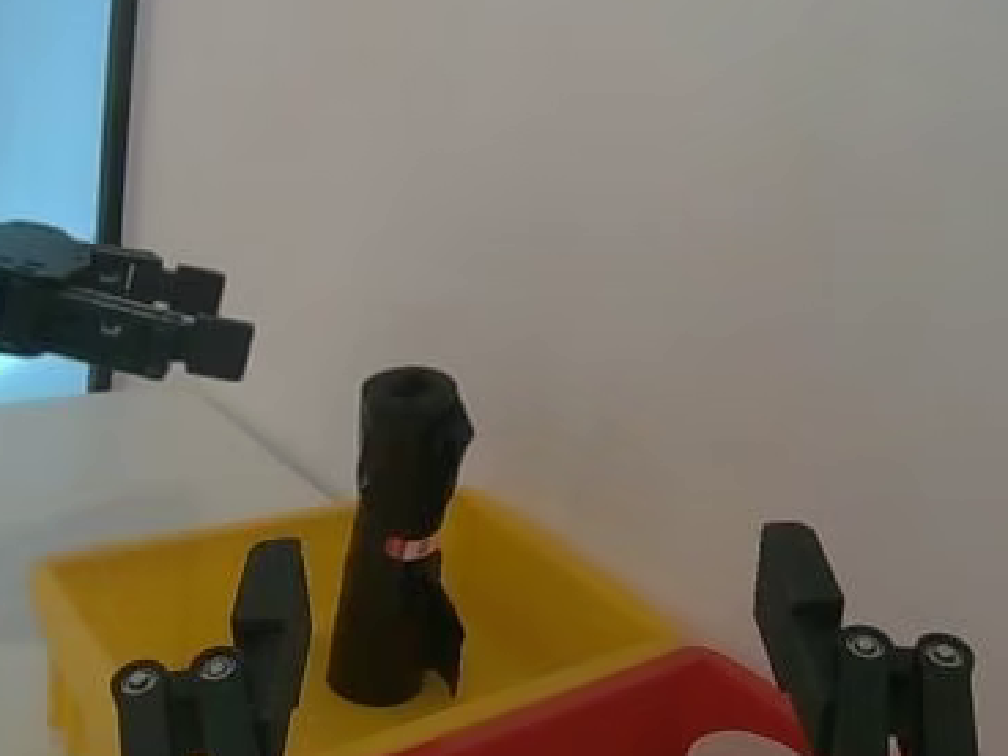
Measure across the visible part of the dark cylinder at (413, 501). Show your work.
Actual size: about 16.3 cm
Edges: (389, 704), (430, 370)
Size in pixels = sqrt((430 - 389)^2 + (704 - 370)^2) = 337 px
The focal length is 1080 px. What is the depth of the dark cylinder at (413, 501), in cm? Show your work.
Depth = focal length * actual size / size in pixels = 1080 * 16.3 / 337 = 52.2 cm
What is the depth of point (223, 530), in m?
0.517
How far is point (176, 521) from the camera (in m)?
0.658
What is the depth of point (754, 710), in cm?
45.2
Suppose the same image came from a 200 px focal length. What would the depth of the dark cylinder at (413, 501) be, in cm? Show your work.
Depth = focal length * actual size / size in pixels = 200 * 16.3 / 337 = 9.7 cm
